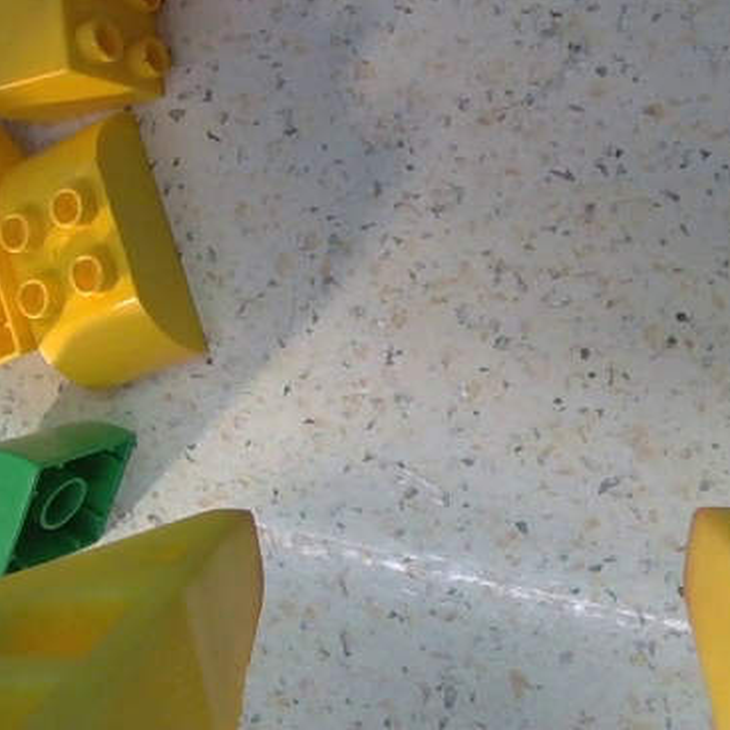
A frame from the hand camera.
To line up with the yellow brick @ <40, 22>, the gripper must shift left.
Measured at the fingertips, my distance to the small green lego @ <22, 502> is 12.3 cm.
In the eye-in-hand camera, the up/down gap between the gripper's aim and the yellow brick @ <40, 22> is 4.5 cm up.
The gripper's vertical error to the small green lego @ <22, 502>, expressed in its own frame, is 4.9 cm down.
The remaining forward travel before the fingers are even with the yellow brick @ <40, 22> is 10.1 cm.
